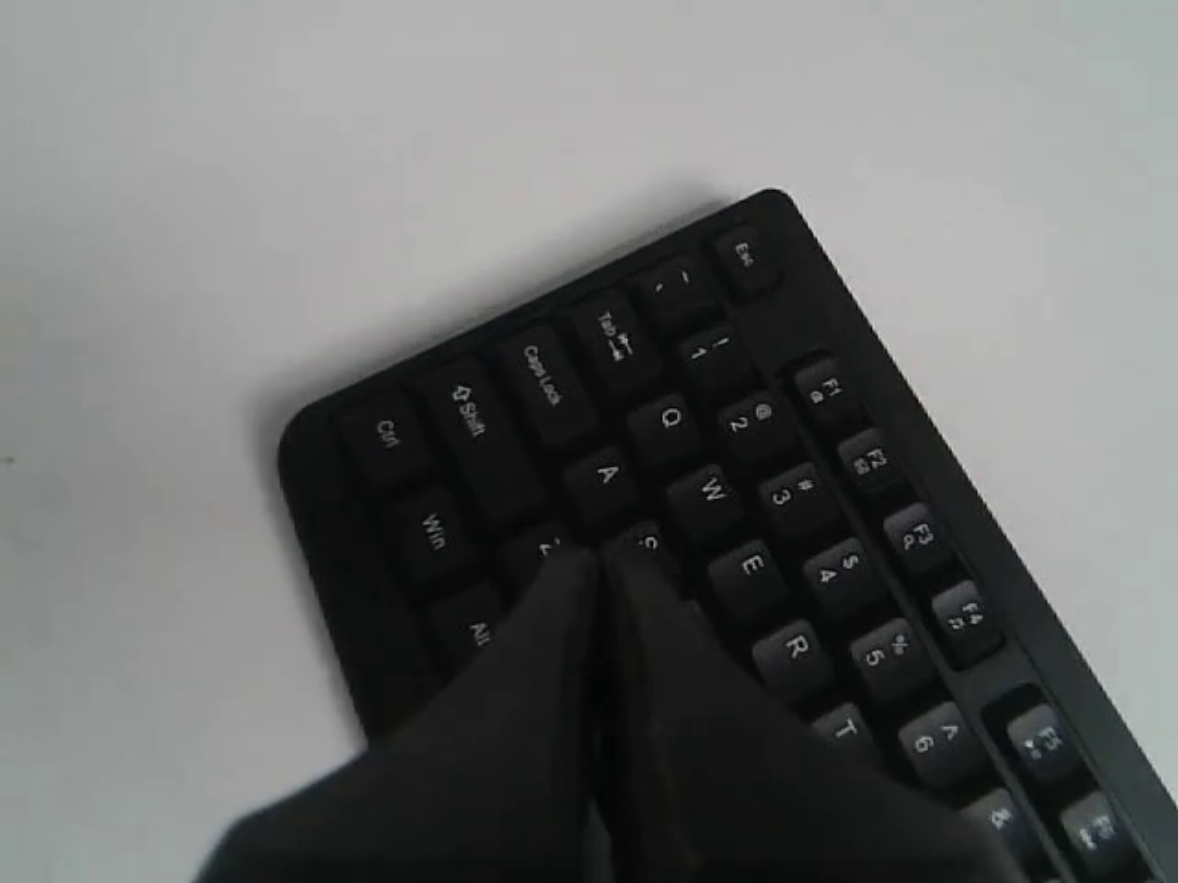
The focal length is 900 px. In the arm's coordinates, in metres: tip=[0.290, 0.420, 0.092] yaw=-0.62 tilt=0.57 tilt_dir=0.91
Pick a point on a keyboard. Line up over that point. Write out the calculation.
Keyboard: at (702, 405)
Going straight down, the gripper lands at: (574, 633)
Error right in the picture ≈ 0.029 m
Error up in the picture ≈ 0.051 m
Picture right, in the arm's axes = (cos(yaw), sin(yaw)) = (cos(-0.62), sin(-0.62)) = (0.814, -0.581)
Picture up, in the arm's axes = (-sin(yaw), cos(yaw)) = (0.581, 0.814)
Move = error right · picture right + error up · picture up = 0.029 · (0.814, -0.581) + 0.051 · (0.581, 0.814) = (0.053, 0.025) m
New position = tip + move = (0.290, 0.420) + (0.053, 0.025) = (0.343, 0.445) m
Length of the move = √(0.053² + 0.025²) = 0.059 m
Lined up already (within 0.02 m)? 0.059 ≥ 0.02, so no
